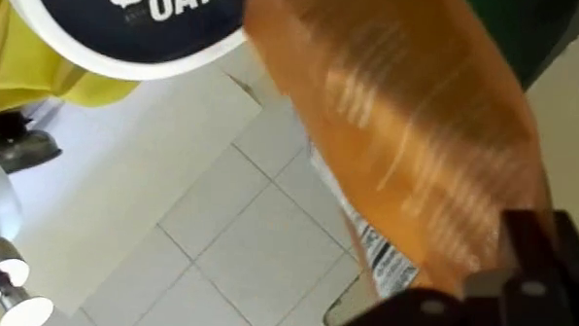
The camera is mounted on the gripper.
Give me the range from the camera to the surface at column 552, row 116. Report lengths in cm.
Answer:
~31 cm
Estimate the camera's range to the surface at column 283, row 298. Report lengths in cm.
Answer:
~66 cm
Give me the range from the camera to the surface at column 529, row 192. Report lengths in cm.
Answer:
~16 cm
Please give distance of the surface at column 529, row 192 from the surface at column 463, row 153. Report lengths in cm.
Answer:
~2 cm
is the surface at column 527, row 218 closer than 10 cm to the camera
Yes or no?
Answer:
No
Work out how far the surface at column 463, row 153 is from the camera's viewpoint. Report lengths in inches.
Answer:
~7 in
